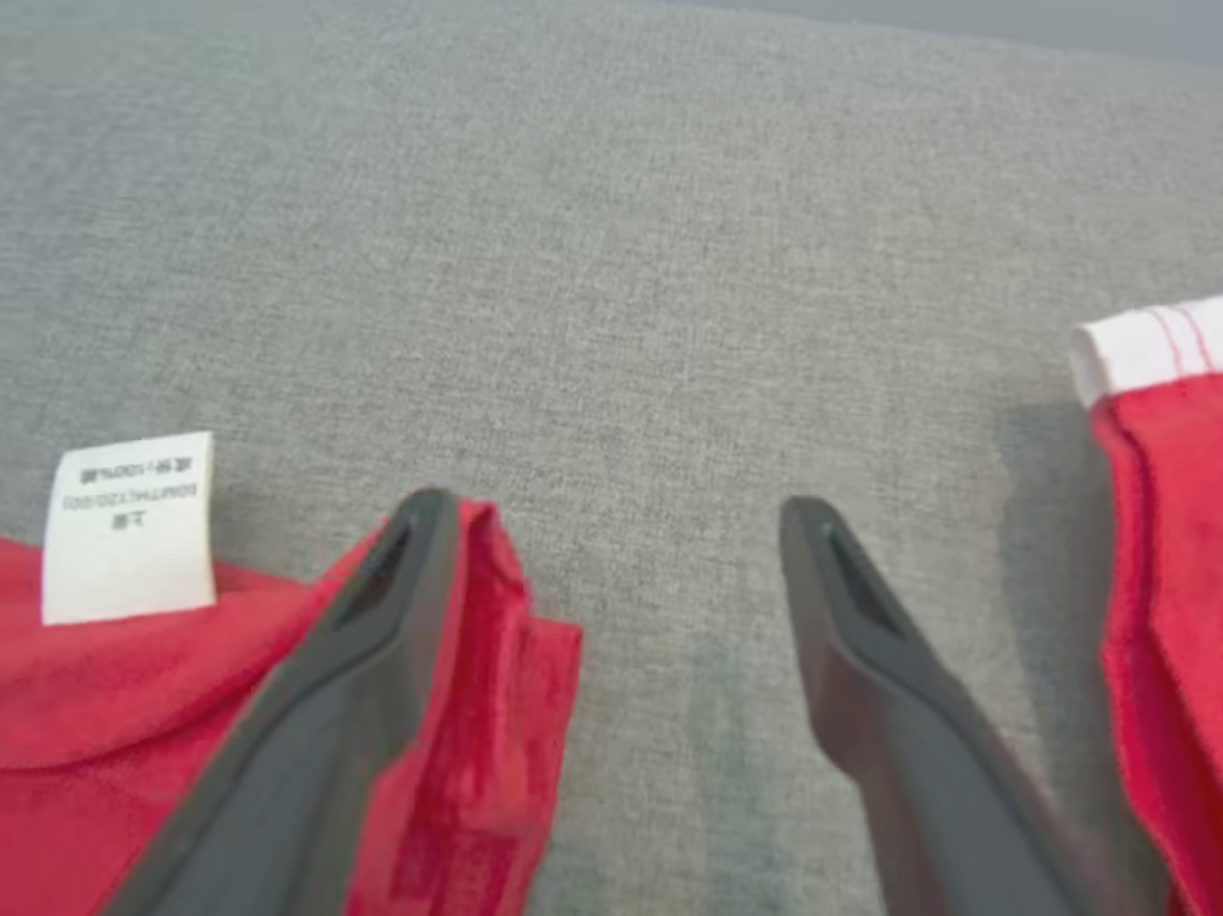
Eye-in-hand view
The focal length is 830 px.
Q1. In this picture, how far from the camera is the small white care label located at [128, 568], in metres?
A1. I'd estimate 0.130 m.

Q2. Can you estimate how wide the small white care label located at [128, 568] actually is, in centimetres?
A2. It measures about 2.6 cm.

